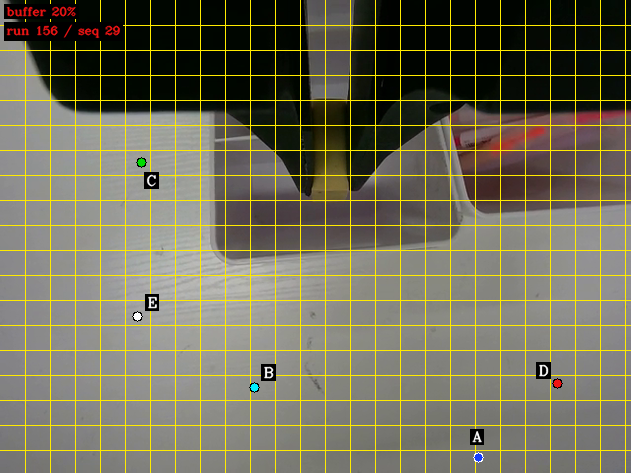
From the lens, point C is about 10.4 inches away.
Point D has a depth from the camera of 12.2 inches.
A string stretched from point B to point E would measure 3.9 inches.
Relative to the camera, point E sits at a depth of 10.9 inches.
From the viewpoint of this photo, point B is 11.4 inches away.
